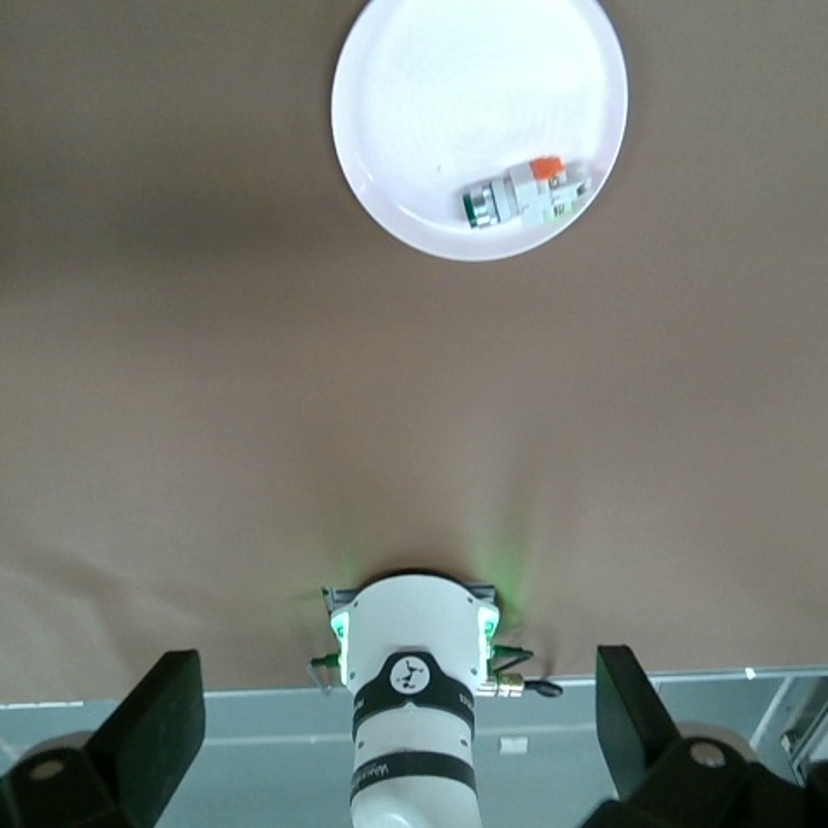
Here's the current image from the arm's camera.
<question>How far must the arm move sideways so the gripper is aligned with the plate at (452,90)? Roughly is fine.</question>
<answer>Right by 2 centimeters.</answer>
<question>Quick check: fingertips to the plate, along the approach axis, how far? Roughly is fine.</question>
<answer>Around 28 centimeters.</answer>
<question>I'd like to know the vertical offset, gripper frame, from my fingers' line to the plate. Roughly is fine.</question>
<answer>Up by 23 centimeters.</answer>
